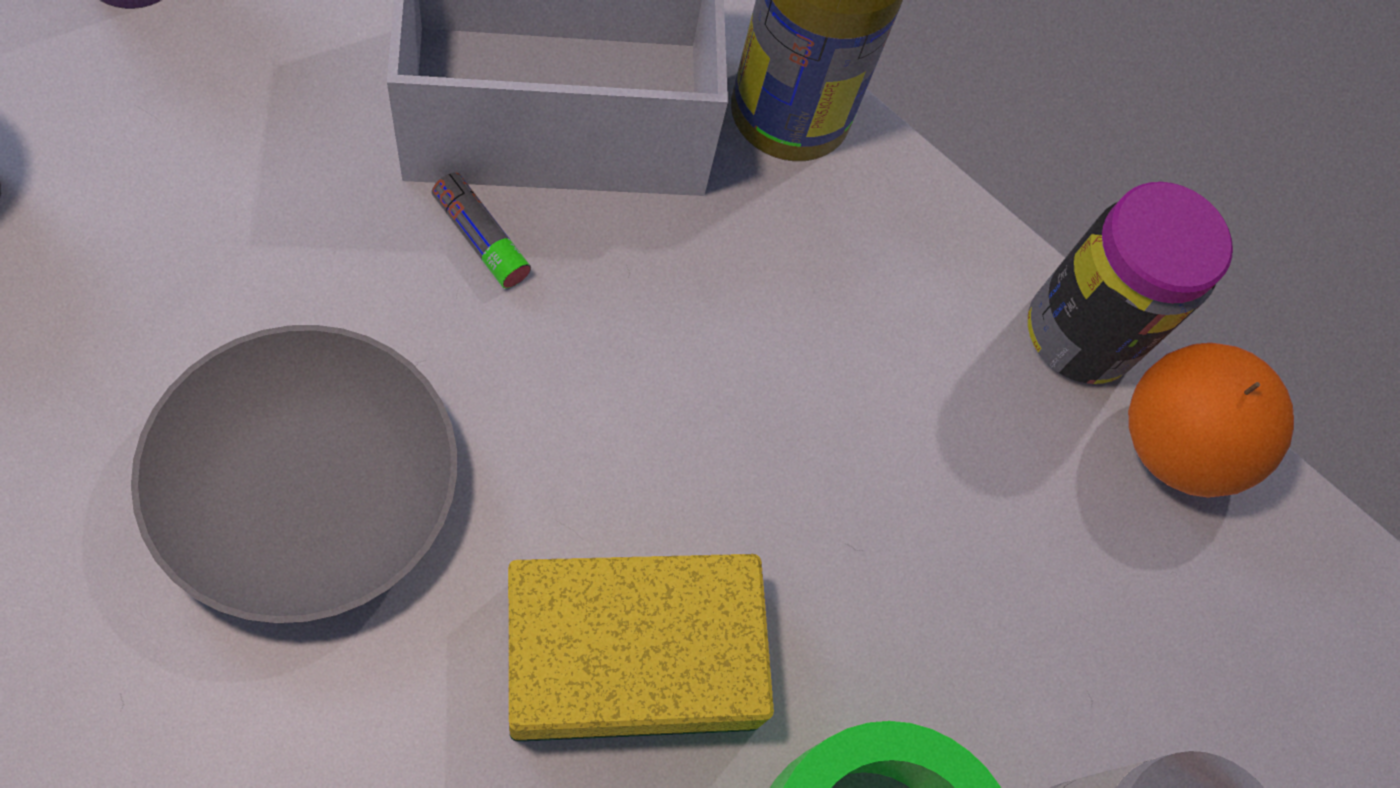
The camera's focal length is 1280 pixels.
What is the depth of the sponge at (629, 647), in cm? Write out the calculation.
Actual size ≈ 11.3 cm
Opposite edges: (508, 650), (767, 644)
Size in the image = √((767 − 508)² + (650 − 644)²) = 259 px
Distance = focal length × actual size ÷ size in the image = 1280 × 11.3 ÷ 259 = 55.8 cm
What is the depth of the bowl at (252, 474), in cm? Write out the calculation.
Actual size ≈ 14.2 cm
Opposite edges: (132, 474), (456, 474)
Size in the image = 456 − 132 = 324 px
Distance = focal length × actual size ÷ size in the image = 1280 × 14.2 ÷ 324 = 56.1 cm
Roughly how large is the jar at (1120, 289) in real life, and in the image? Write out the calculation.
Actual size ≈ 11.6 cm
Opposite edges: (1047, 363), (1208, 202)
Size in the image = √((1208 − 1047)² + (363 − 202)²) = 228 px
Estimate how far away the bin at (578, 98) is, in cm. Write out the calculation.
Actual size ≈ 16.1 cm
Opposite edges: (389, 98), (727, 98)
Size in the image = 727 − 389 = 338 px
Distance = focal length × actual size ÷ size in the image = 1280 × 16.1 ÷ 338 = 61.0 cm
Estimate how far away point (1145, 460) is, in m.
0.638
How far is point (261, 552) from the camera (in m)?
0.586
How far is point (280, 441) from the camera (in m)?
0.607
